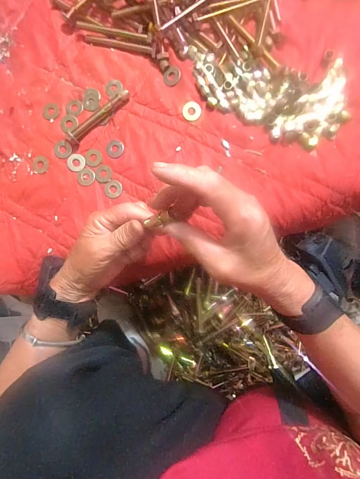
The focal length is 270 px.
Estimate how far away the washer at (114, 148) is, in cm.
37.2
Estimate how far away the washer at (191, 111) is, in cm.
36.6
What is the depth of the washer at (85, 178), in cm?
37.3
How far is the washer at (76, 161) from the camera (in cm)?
37.5
